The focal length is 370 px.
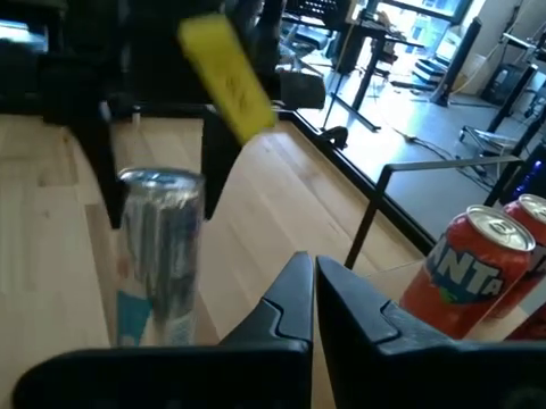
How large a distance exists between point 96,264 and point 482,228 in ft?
1.159

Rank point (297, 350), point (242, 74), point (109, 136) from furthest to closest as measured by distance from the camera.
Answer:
1. point (109, 136)
2. point (242, 74)
3. point (297, 350)

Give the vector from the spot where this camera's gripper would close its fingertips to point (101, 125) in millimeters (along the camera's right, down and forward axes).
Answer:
(-101, -59, 81)

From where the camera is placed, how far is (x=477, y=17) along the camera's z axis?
4.461m

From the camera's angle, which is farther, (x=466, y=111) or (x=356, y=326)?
(x=466, y=111)

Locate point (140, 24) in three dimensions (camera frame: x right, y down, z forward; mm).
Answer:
(-59, -80, 166)

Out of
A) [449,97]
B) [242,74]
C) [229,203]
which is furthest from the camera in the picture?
[449,97]

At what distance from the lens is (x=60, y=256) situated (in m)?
0.370

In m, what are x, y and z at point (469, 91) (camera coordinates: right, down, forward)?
(2.874, -1.656, 5.266)

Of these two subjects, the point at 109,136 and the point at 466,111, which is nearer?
the point at 109,136

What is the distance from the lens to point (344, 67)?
12.165ft

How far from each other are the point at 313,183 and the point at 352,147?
2.493 metres

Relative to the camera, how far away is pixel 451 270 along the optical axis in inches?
11.35

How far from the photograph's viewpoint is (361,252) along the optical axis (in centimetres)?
48.9

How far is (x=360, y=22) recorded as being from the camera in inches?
108.66

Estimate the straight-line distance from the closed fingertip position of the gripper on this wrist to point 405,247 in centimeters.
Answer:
45.3

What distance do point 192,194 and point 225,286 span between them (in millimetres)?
211

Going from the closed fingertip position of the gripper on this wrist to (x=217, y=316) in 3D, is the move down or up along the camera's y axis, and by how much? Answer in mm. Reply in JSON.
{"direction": "down", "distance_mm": 90}

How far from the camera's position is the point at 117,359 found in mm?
35

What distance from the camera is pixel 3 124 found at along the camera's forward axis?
20.54 inches

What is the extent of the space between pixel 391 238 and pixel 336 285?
482 millimetres

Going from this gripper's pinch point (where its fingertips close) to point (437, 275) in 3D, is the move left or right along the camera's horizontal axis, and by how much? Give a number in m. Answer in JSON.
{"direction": "right", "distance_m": 0.122}

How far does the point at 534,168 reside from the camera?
2.622 meters

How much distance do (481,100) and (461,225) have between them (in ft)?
19.774

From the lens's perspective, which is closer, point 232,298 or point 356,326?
point 356,326

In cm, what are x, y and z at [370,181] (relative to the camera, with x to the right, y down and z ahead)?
(16.5, -3.9, 61.9)

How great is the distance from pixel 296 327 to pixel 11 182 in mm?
483
